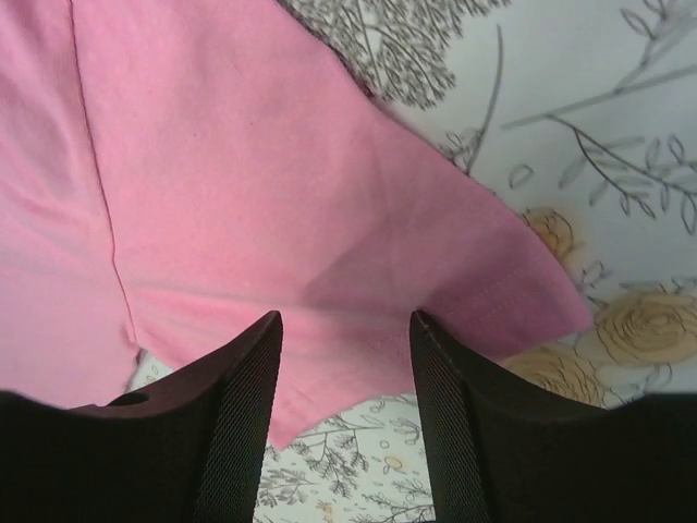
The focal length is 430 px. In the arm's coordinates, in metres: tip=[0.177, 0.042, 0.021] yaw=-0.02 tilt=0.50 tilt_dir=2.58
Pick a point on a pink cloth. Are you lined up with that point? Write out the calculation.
Pink cloth: at (202, 179)
Where the gripper would land: (359, 299)
Offset right in the image ≈ -0.064 m
Offset up in the image ≈ 0.037 m
Image right, in the arm's axes = (cos(yaw), sin(yaw)) = (cos(-0.02), sin(-0.02)) = (1.000, -0.020)
Image up, in the arm's axes = (-sin(yaw), cos(yaw)) = (0.020, 1.000)
Move = offset right × image right + offset up × image up = -0.064 × (1.000, -0.020) + 0.037 × (0.020, 1.000) = (-0.063, 0.038) m
New position = tip + move = (0.177, 0.042) + (-0.063, 0.038) = (0.114, 0.080) m
Distance to move = √((-0.063)² + 0.038²) = 0.074 m
Lined up (within 0.02 m)? 0.074 ≥ 0.02, so no
